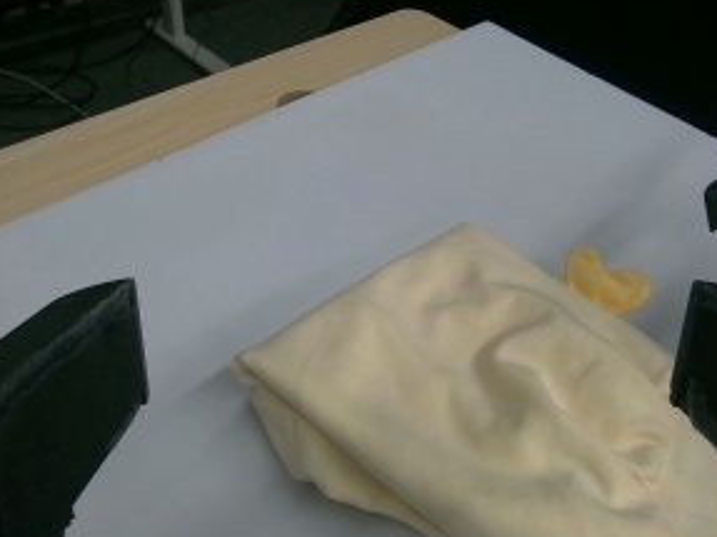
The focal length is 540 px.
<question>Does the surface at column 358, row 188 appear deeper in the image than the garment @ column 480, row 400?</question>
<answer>yes</answer>
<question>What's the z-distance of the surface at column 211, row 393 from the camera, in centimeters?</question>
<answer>about 26.7 centimeters</answer>
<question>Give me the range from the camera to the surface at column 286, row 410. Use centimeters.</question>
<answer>about 23.2 centimeters</answer>
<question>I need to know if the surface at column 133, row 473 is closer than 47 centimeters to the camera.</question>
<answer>yes</answer>
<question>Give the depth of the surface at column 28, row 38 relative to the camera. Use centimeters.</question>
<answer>about 164.8 centimeters</answer>
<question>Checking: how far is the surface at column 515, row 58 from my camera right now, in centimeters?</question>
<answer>about 53.5 centimeters</answer>
